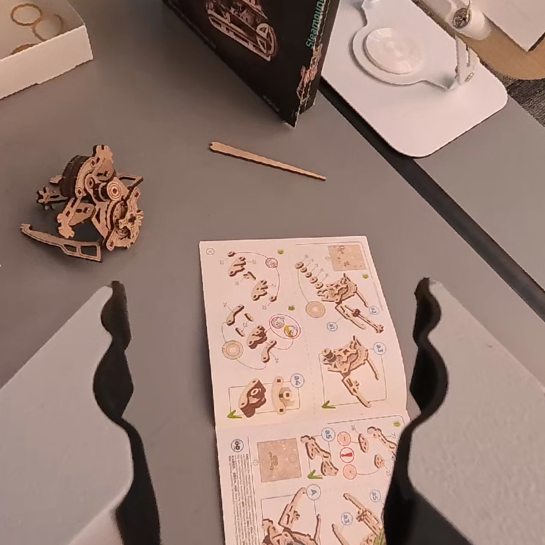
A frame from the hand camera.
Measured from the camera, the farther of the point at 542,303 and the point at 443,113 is the point at 443,113.
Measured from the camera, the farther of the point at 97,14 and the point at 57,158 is the point at 97,14.
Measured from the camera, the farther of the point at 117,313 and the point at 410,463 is the point at 117,313.
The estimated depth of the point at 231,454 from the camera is 30.8 centimeters.
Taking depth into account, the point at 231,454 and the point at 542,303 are 29.2 centimeters apart.
